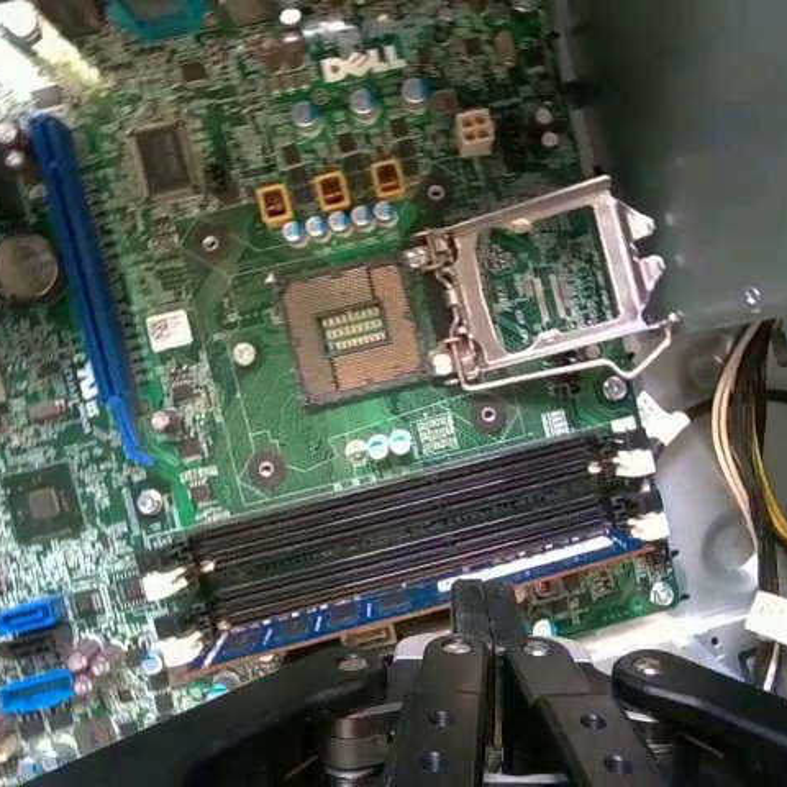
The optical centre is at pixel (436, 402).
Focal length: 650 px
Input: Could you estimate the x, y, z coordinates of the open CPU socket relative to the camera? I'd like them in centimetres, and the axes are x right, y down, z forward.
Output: [-3.1, -2.4, 21.1]
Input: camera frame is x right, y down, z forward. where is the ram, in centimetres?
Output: [-3.5, 6.6, 19.3]
